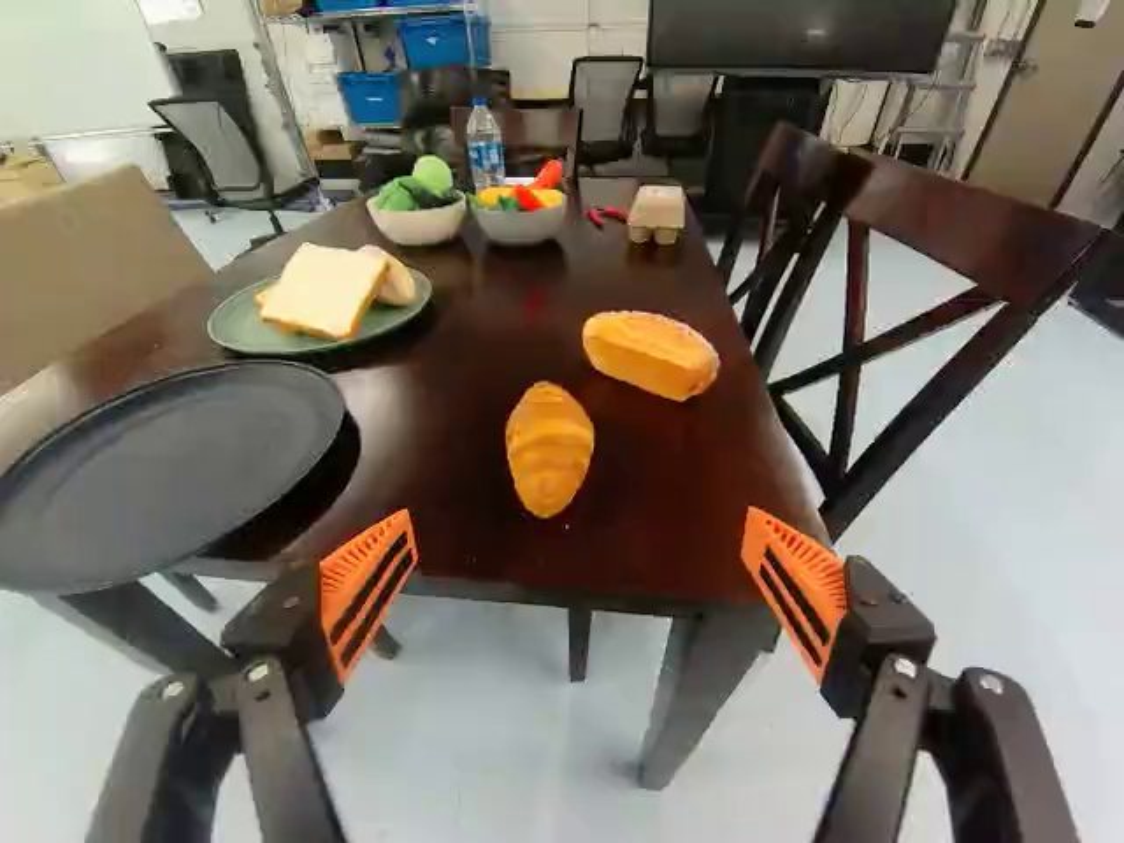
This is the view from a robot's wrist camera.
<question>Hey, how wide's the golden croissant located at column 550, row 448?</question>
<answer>roughly 64 mm</answer>
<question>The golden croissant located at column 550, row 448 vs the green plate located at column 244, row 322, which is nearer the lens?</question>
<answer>the golden croissant</answer>
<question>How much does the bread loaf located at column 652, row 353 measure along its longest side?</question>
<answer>roughly 134 mm</answer>
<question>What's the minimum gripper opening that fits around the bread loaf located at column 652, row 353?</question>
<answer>roughly 69 mm</answer>
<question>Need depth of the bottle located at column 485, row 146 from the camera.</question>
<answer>roughly 719 mm</answer>
